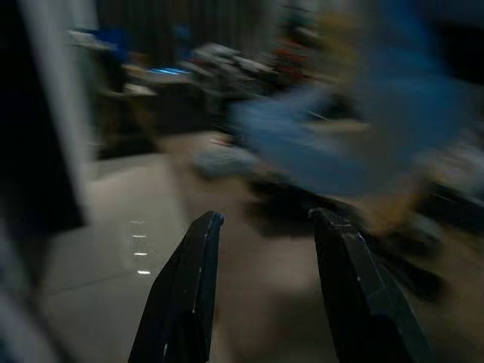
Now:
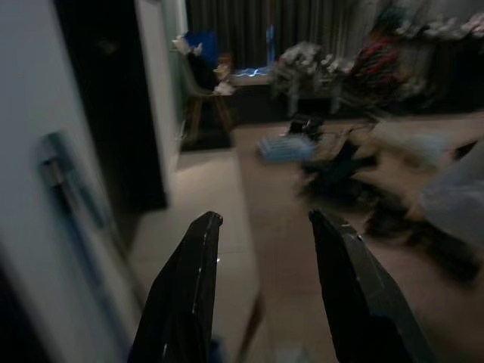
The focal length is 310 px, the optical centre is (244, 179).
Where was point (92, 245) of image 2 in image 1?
out of view
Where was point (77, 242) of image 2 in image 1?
out of view
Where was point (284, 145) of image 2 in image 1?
[231, 154]
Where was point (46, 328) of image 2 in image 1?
out of view
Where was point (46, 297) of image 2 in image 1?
out of view
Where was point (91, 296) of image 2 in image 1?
out of view
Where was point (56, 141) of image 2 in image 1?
out of view
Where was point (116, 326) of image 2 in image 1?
out of view
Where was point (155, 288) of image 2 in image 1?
on the gripper
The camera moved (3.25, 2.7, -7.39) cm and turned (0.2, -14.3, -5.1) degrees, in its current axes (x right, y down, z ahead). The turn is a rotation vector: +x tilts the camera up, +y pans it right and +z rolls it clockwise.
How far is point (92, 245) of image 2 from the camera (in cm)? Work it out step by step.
In image 1: out of view, so can't triangulate
Depth ≈ 67.1 cm
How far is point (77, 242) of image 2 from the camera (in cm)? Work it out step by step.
In image 1: out of view, so can't triangulate
Depth ≈ 58.9 cm
